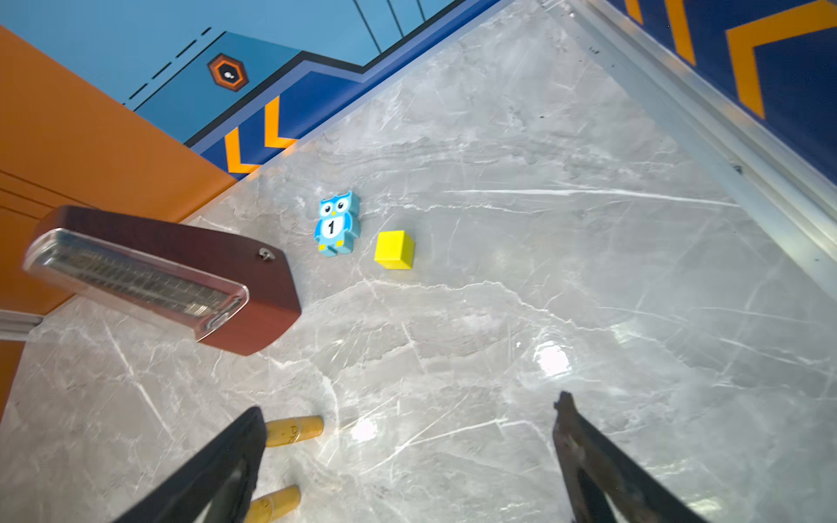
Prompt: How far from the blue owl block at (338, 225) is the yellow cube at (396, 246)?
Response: 9.2 cm

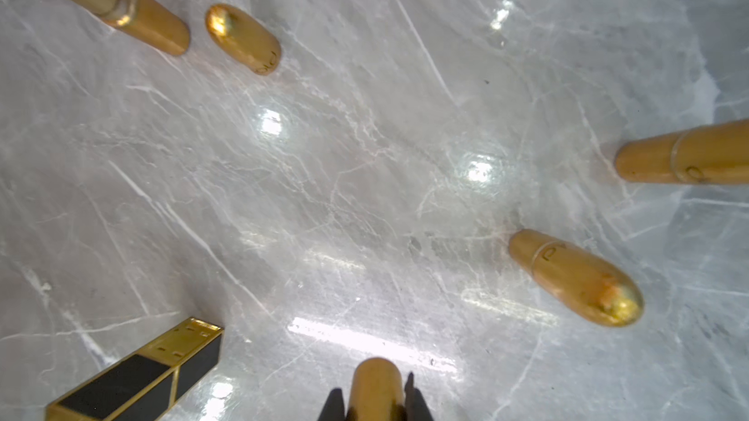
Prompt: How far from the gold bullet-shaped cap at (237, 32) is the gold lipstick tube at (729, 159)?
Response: 17.6 cm

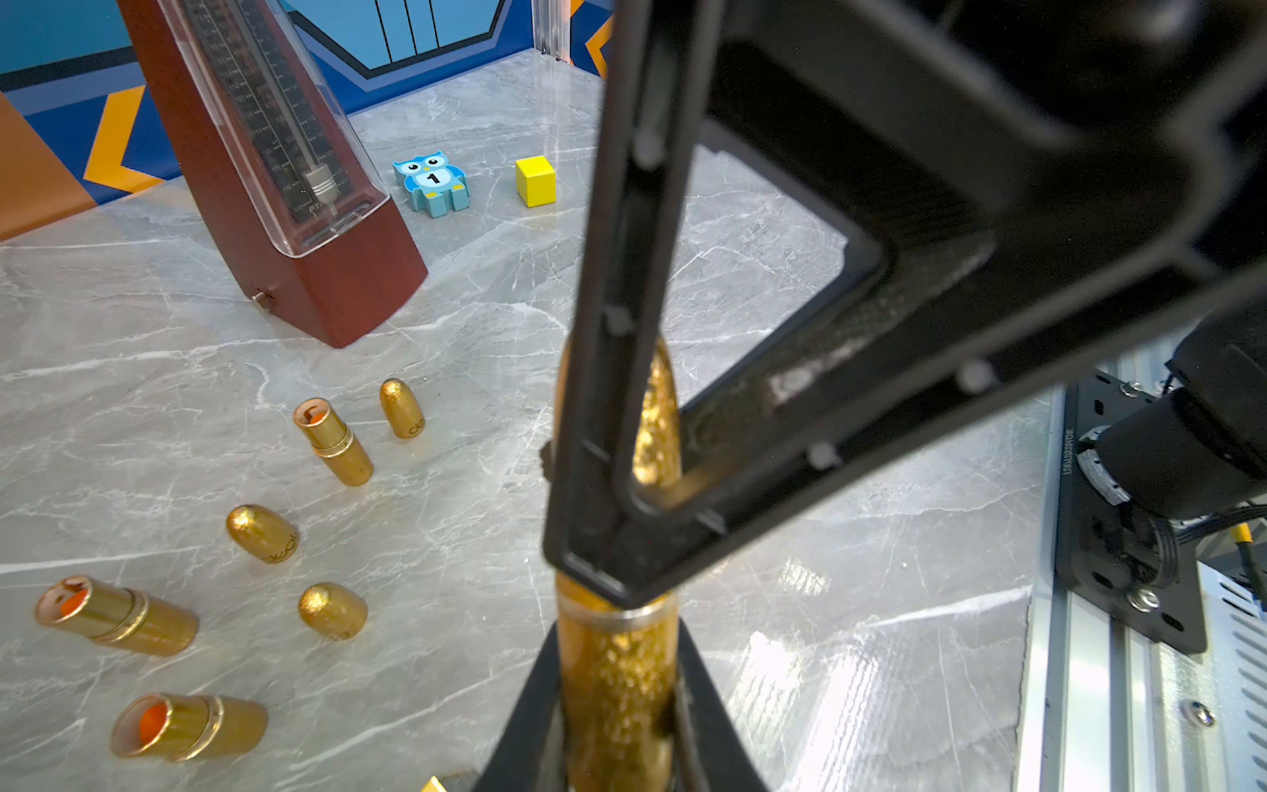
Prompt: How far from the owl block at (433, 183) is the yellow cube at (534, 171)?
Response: 9.1 cm

